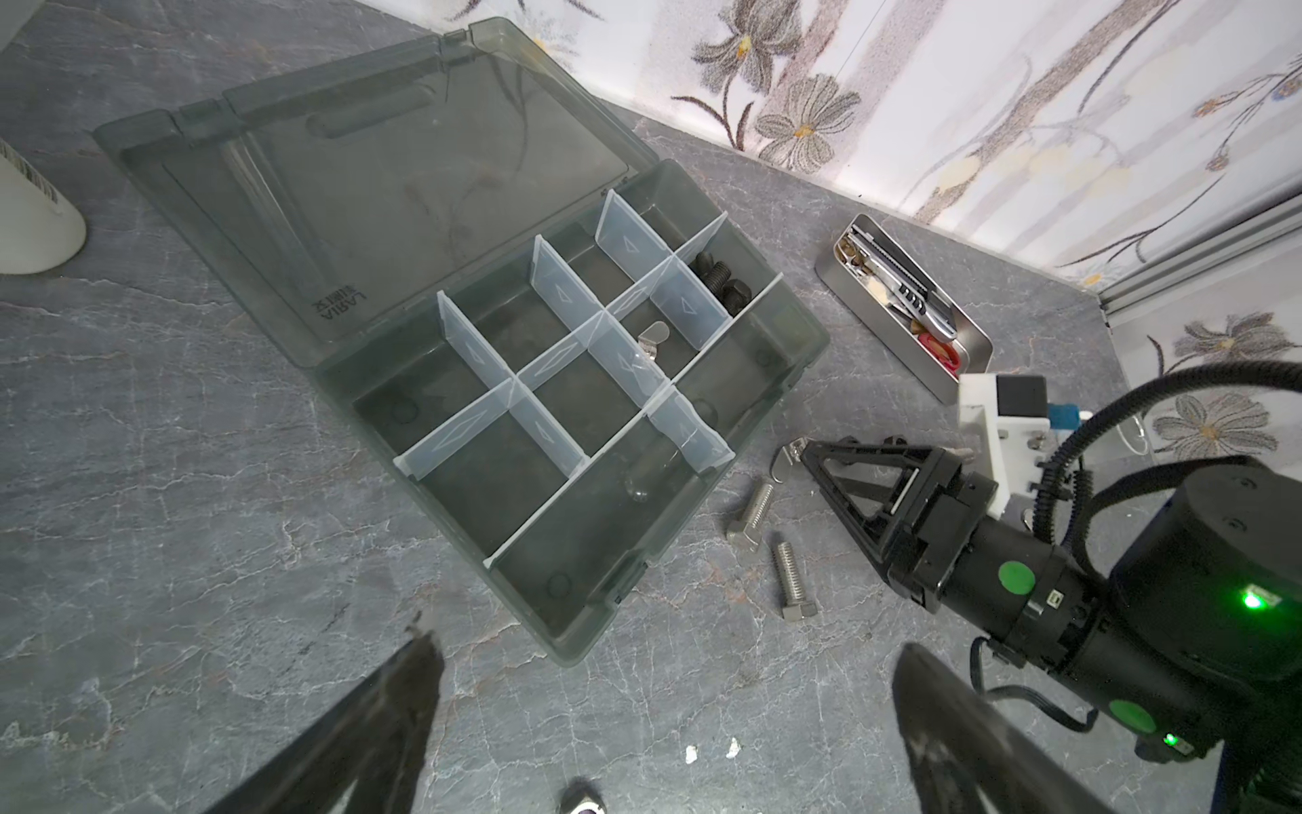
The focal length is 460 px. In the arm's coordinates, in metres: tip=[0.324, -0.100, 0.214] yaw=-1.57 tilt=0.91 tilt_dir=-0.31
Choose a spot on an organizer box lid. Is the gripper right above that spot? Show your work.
Organizer box lid: at (353, 177)
Going straight down, the gripper lands at: (544, 628)
Offset right in the image ~ -0.152 m
Offset up in the image ~ 0.273 m
Image right, in the arm's axes = (cos(yaw), sin(yaw)) = (cos(-1.57), sin(-1.57)) = (0.001, -1.000)
Image up, in the arm's axes = (-sin(yaw), cos(yaw)) = (1.000, 0.001)
Move = offset right * image right + offset up * image up = -0.152 * (0.001, -1.000) + 0.273 * (1.000, 0.001) = (0.273, 0.152) m
Goal = tip + move = (0.324, -0.100) + (0.273, 0.152) = (0.597, 0.052) m
Length of the move = sqrt(0.273**2 + 0.152**2) = 0.312 m
Lined up (within 0.02 m)? 0.312 >= 0.02, so no
